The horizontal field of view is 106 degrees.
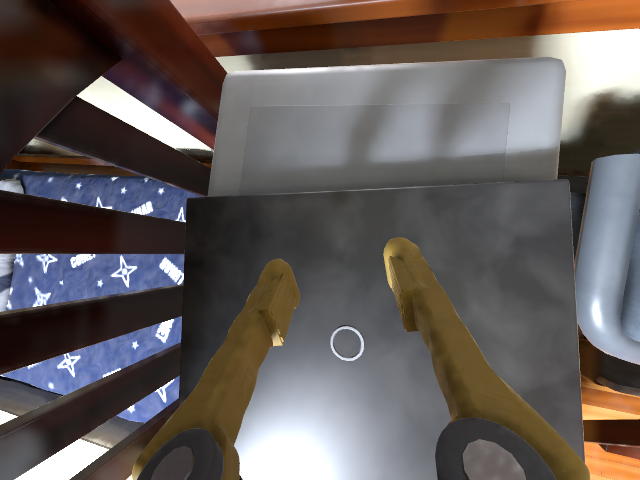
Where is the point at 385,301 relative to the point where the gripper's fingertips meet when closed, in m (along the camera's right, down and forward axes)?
(0.039, 0.028, 0.048)

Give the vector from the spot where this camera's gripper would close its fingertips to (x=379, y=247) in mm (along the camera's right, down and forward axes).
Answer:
(35, -13, 51)

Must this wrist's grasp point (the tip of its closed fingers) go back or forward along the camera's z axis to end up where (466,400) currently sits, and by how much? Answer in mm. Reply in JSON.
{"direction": "back", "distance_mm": 80}

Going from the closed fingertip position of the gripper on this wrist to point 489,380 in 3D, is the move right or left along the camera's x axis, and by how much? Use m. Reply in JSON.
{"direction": "right", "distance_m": 0.029}

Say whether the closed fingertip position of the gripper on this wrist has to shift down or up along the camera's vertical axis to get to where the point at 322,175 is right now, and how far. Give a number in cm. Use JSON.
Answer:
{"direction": "up", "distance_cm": 7.8}

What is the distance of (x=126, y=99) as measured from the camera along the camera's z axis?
0.675 meters

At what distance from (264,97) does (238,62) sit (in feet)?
1.128

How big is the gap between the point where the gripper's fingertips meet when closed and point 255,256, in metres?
0.097

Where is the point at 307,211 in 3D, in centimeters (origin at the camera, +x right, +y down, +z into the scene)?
(-1.0, -2.3, 19.9)

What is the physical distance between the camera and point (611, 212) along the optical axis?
1.085 ft

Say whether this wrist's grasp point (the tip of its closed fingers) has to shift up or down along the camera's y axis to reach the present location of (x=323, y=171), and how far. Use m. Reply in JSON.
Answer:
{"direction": "up", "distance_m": 0.082}

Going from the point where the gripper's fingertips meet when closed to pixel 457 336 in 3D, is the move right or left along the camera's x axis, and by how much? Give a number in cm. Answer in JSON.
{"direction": "right", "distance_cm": 2.8}

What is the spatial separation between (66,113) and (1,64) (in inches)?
1.61

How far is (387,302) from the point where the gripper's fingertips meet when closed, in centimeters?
6.8

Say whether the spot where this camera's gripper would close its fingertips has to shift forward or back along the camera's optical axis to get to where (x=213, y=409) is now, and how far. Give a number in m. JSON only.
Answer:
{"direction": "back", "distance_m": 0.065}

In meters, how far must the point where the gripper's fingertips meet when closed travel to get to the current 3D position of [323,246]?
0.062

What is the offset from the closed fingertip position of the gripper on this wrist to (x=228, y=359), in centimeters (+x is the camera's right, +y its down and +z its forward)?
(-4.2, 2.2, -5.1)

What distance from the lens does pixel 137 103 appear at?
690 mm

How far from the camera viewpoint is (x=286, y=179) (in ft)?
0.755

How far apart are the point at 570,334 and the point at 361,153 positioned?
0.643 ft
